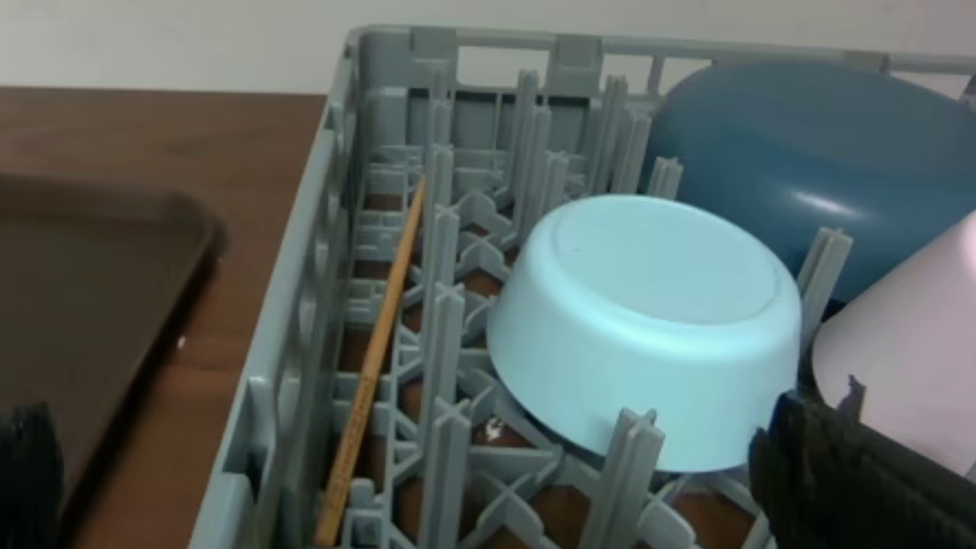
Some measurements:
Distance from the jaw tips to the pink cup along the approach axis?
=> 4.4 in.
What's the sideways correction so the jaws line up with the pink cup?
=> 7.0 in to the right.
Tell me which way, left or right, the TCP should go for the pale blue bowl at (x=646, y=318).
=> Right.
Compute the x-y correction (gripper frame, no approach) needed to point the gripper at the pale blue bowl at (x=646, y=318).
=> 3.3 in to the right and 2.6 in down.
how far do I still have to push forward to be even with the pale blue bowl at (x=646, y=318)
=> 5.2 in.
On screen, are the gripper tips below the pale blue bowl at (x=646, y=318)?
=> Yes.
